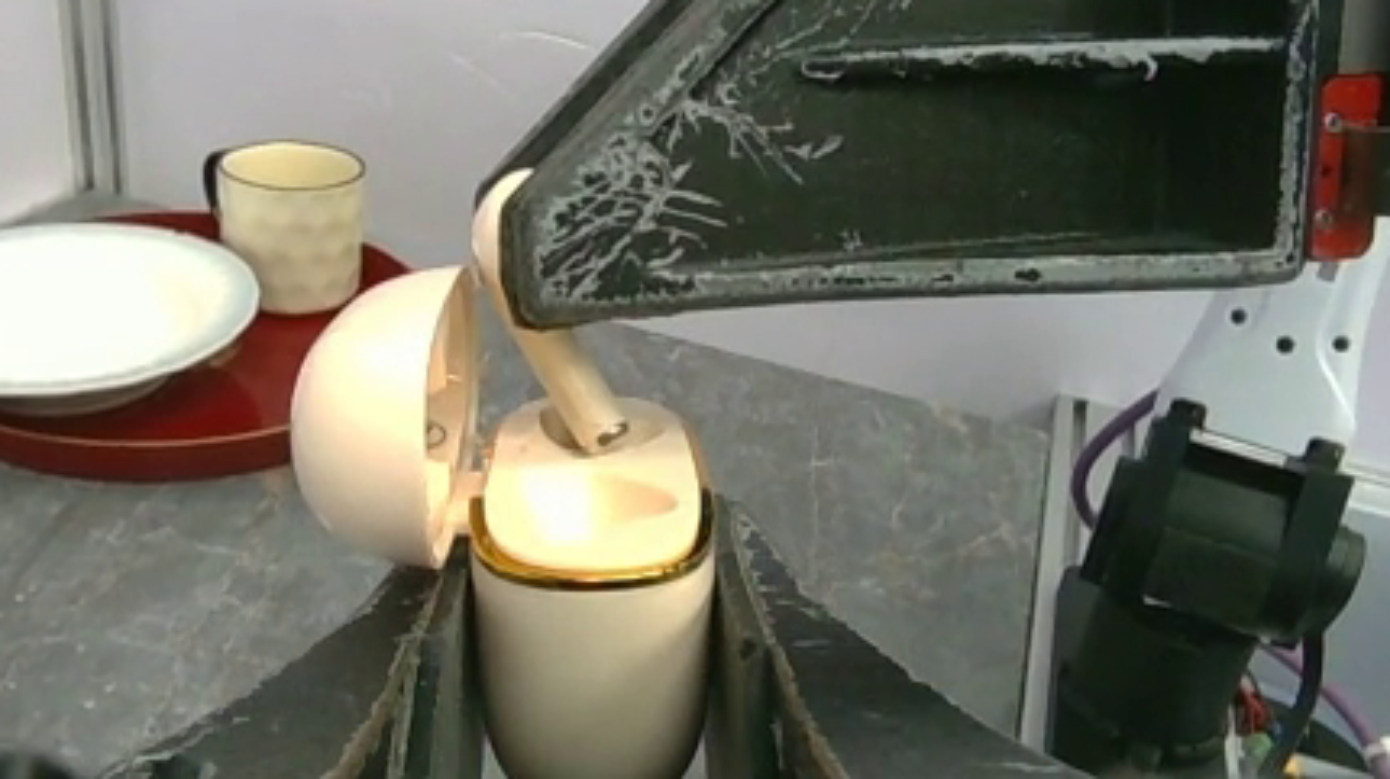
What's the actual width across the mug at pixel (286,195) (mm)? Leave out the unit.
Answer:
84
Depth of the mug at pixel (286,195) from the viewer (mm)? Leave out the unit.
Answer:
739
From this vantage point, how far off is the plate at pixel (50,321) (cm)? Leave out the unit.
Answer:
71.0
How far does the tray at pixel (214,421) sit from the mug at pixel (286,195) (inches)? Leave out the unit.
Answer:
5.9
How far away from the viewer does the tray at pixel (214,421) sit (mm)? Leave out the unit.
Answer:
665
